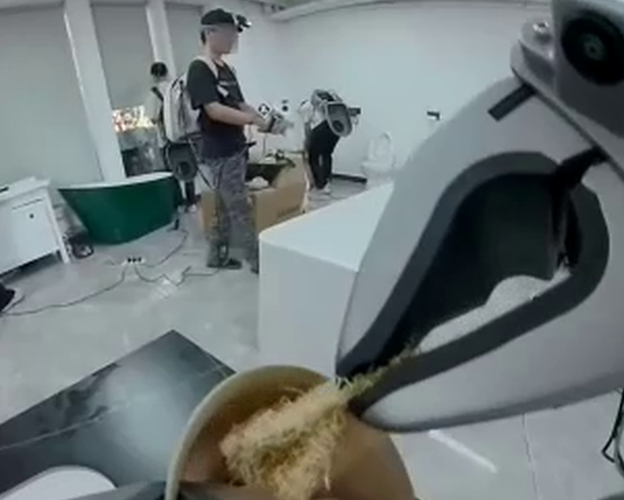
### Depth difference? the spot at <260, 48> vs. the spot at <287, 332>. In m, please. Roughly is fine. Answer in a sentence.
The distance from the camera to the spot at <260, 48> exceeds that to the spot at <287, 332> by 2.9 meters.

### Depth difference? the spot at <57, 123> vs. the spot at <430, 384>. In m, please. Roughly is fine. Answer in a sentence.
The distance from the camera to the spot at <57, 123> exceeds that to the spot at <430, 384> by 2.4 meters.

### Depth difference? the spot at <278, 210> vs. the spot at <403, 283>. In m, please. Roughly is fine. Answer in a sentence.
The distance from the camera to the spot at <278, 210> exceeds that to the spot at <403, 283> by 2.6 meters.

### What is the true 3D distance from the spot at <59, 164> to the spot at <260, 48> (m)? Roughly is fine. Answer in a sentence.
As the crow flies, the spot at <59, 164> to the spot at <260, 48> is 3.1 meters.

